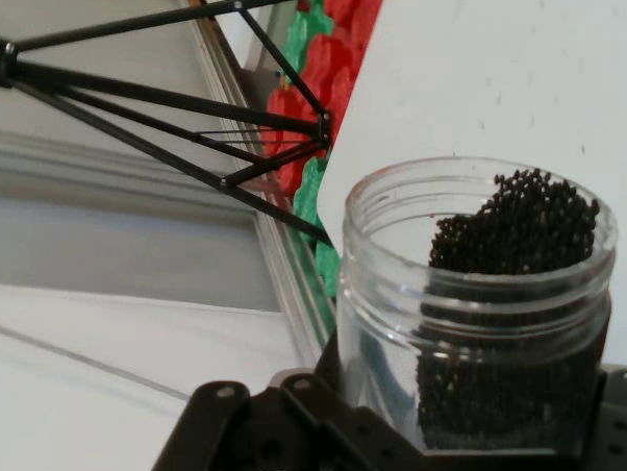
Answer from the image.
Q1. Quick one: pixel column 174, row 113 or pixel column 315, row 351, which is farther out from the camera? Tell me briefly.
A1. I'd go with pixel column 174, row 113.

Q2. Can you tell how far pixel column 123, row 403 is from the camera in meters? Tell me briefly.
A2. Looks like 0.713 metres.

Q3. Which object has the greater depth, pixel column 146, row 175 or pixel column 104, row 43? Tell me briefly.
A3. Looks like pixel column 104, row 43.

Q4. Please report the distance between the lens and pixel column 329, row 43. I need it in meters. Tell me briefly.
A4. 1.005 metres from the camera.

